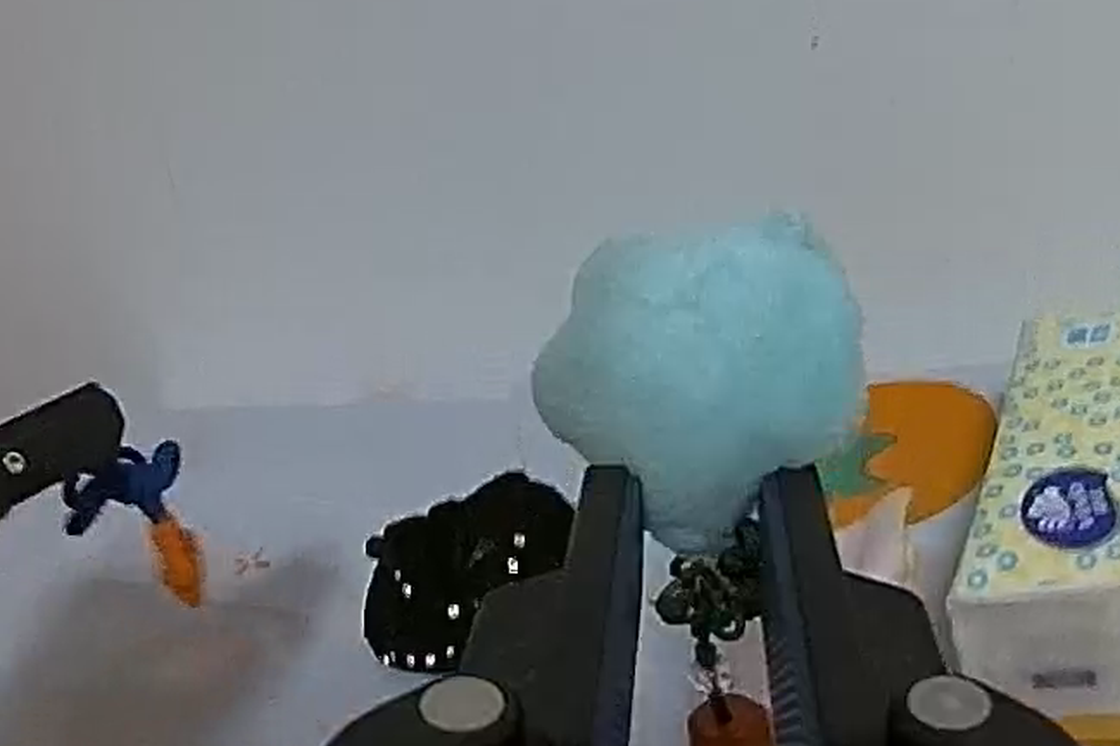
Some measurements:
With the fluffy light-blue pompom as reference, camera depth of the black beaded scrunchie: farther.
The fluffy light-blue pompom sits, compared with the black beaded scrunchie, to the right in the photo.
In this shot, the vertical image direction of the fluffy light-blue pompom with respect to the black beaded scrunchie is up.
